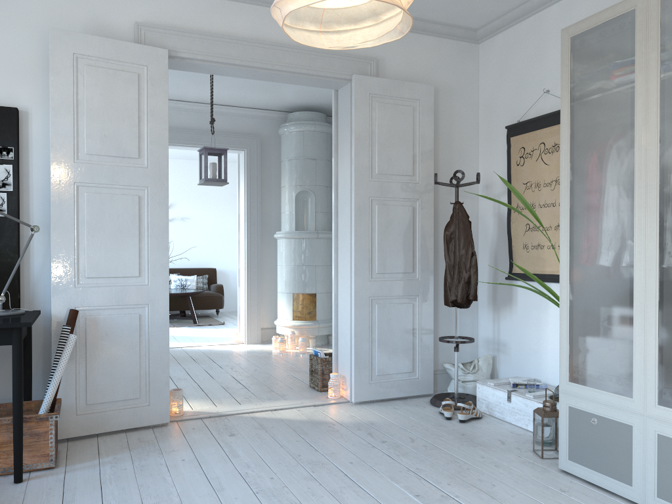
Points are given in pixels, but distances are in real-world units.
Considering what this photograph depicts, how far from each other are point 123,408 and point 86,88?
189 centimetres

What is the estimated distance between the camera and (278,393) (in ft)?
14.8

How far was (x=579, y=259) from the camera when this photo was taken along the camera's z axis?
5209 mm

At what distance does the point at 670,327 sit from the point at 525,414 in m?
1.58

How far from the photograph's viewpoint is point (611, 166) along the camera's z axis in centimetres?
502

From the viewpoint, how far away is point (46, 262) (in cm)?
342

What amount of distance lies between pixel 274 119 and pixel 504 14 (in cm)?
351

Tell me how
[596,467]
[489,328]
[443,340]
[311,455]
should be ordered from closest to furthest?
[596,467]
[311,455]
[443,340]
[489,328]

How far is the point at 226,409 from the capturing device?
397 centimetres

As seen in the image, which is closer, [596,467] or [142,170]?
[596,467]

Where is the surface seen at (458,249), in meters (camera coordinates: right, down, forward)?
(0.86, -0.09, 4.07)

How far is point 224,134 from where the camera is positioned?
6822mm

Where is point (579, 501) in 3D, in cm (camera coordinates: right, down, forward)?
(105, 104, 252)

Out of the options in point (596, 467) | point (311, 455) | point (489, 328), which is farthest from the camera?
point (489, 328)

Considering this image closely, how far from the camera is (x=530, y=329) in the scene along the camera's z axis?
4117 mm

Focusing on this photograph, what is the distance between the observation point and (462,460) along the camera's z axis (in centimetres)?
303

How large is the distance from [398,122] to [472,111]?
746 mm

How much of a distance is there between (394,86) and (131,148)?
191 centimetres

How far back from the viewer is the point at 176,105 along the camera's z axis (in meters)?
6.58

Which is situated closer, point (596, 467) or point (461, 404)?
point (596, 467)

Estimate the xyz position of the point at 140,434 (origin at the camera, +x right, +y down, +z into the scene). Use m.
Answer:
(-1.17, 1.03, 3.48)

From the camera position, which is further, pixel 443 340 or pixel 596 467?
pixel 443 340

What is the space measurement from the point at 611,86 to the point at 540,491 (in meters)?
3.90
